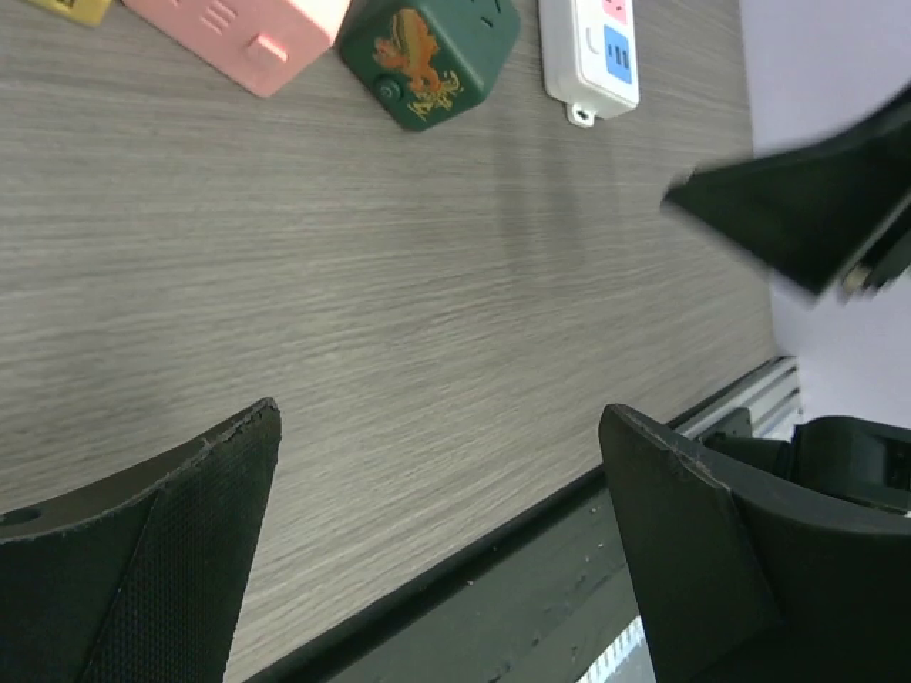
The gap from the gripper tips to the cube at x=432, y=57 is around 17 centimetres.
